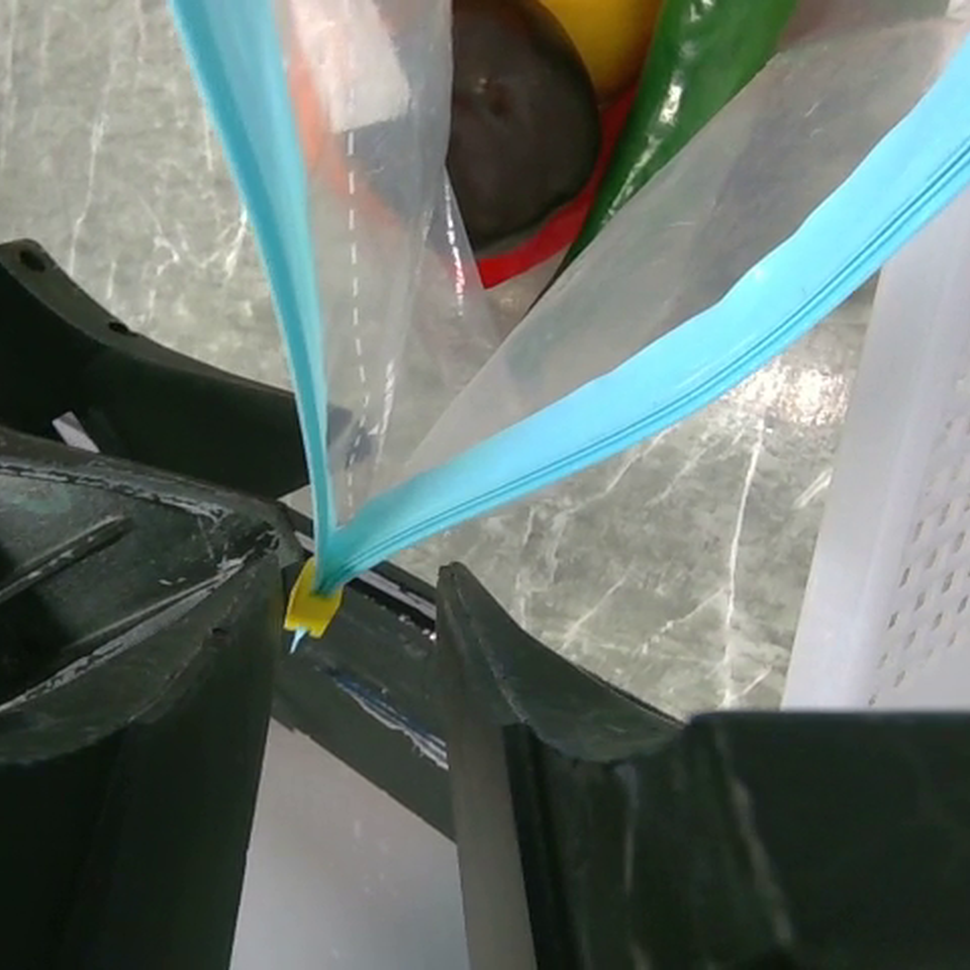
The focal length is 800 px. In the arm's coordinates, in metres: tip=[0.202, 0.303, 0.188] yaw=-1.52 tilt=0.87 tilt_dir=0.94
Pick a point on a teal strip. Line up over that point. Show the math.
Teal strip: pixel (958, 130)
Going straight down, the gripper lands at: (355, 579)
Offset right in the picture ≈ 0.076 m
Offset up in the picture ≈ 0.075 m
Picture right, in the arm's axes = (cos(yaw), sin(yaw)) = (cos(-1.52), sin(-1.52)) = (0.051, -0.999)
Picture up, in the arm's axes = (-sin(yaw), cos(yaw)) = (0.999, 0.051)
Move = offset right · picture right + offset up · picture up = 0.076 · (0.051, -0.999) + 0.075 · (0.999, 0.051) = (0.079, -0.072) m
New position = tip + move = (0.202, 0.303) + (0.079, -0.072) = (0.281, 0.231) m
Distance to move = √(0.079² + (-0.072)²) = 0.107 m
Already lined up (within 0.02 m)? 0.107 ≥ 0.02, so no
